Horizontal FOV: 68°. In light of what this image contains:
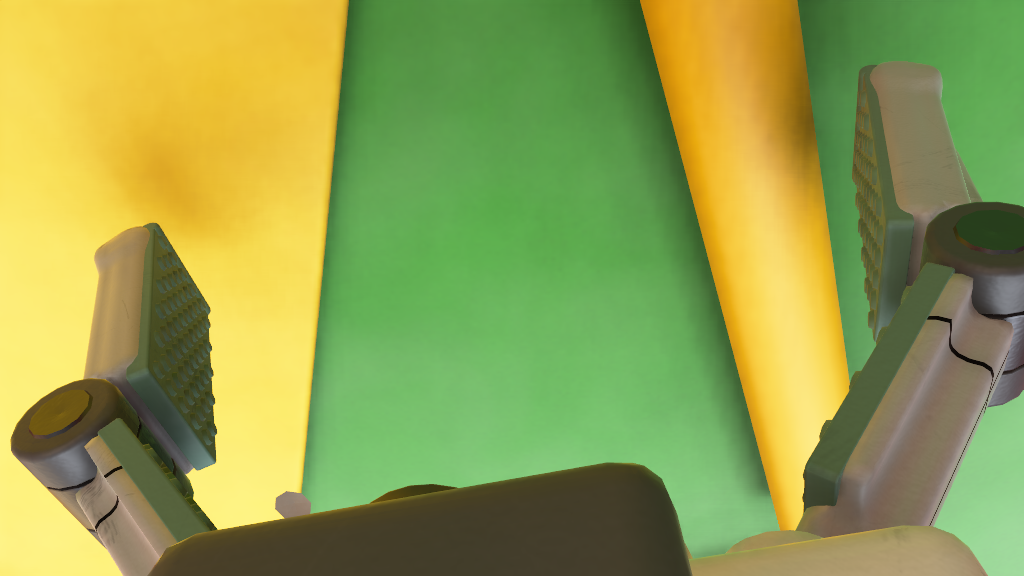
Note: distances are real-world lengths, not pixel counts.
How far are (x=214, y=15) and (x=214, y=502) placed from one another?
15.9 centimetres

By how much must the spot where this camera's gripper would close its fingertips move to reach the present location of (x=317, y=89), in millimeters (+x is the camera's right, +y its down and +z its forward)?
(-39, -23, 4)

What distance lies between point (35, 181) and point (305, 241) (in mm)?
60

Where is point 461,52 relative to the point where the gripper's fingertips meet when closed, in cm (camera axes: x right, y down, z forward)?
(-0.9, -3.1, 0.5)

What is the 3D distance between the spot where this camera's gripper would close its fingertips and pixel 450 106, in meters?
0.028

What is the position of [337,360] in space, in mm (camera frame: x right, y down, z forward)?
(-49, 20, 216)

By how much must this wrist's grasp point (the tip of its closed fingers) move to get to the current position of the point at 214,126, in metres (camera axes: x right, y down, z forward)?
(-0.063, -0.016, 0.008)

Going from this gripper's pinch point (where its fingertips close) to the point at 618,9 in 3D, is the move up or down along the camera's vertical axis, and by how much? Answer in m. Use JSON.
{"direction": "up", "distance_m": 0.039}

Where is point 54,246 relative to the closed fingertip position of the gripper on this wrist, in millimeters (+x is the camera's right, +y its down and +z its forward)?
(-108, 9, 25)

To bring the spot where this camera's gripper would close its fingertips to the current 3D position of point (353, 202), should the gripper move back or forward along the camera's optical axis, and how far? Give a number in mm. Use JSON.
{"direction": "forward", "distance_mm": 27}

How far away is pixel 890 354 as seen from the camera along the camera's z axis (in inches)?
3.51

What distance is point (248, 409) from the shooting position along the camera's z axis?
22.0 cm

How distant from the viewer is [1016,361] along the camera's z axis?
10.3 cm

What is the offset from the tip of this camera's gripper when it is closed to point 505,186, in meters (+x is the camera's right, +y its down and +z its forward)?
(0.000, -0.006, 0.026)

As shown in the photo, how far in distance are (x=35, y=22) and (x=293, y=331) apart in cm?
8.9

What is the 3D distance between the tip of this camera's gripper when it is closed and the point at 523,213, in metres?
0.031

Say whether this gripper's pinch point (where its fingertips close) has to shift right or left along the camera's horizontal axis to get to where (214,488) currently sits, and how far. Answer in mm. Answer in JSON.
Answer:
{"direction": "left", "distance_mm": 92}

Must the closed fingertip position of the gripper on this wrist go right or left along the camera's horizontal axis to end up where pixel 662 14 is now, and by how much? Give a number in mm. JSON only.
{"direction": "right", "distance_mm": 28}

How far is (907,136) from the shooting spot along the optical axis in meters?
0.120

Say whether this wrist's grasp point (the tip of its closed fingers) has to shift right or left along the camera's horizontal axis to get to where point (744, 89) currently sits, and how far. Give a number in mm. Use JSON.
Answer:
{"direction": "right", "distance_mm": 44}
